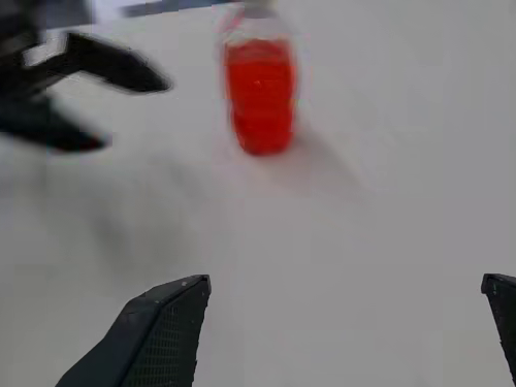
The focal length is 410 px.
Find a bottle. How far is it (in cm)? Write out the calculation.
Position in the image: (259, 59)
Endpoints: (224, 80), (295, 73)
Size in the image = √((295 - 224)² + (80 - 73)²) = 71 px
Actual size ≈ 6.1 cm
Depth = focal length × actual size / size in the image = 410 × 6.1 / 71 = 35.2 cm
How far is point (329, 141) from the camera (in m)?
0.42
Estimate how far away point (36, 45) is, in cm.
23.1
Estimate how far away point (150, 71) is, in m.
0.28
